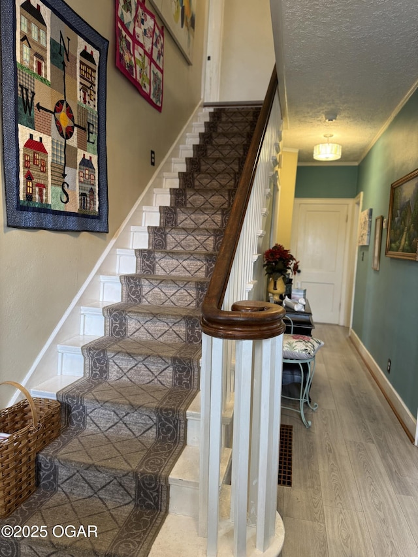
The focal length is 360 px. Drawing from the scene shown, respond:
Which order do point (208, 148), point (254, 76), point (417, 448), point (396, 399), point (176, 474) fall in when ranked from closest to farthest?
point (176, 474)
point (417, 448)
point (396, 399)
point (208, 148)
point (254, 76)

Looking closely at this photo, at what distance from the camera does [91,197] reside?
7.26ft

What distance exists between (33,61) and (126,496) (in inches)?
79.2

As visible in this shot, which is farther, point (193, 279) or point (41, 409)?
point (193, 279)

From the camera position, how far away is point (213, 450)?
44.5 inches

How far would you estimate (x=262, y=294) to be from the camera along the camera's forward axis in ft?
11.1

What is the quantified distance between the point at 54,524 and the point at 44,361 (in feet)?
2.66

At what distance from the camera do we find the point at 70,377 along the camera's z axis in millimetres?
1997

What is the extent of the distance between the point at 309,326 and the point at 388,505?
1.45m

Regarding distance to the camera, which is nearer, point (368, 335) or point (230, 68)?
point (368, 335)

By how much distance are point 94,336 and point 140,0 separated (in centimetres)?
248

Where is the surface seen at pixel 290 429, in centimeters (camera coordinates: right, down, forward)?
(58, 107, 250)

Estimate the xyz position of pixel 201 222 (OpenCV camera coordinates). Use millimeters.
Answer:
(-60, -452, 2861)

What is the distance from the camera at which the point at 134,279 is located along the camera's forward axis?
239 cm

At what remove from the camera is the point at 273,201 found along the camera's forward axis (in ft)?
13.1

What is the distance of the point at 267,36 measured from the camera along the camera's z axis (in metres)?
5.16

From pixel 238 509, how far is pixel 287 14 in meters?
2.43

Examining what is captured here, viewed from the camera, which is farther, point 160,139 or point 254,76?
point 254,76

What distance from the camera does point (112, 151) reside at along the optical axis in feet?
8.00

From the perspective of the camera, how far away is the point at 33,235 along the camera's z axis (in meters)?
1.79

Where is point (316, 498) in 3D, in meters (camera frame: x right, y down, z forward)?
(0.56, 1.15, 1.85)

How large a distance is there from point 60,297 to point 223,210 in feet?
4.65

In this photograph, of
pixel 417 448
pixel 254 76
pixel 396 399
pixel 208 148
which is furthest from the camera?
pixel 254 76
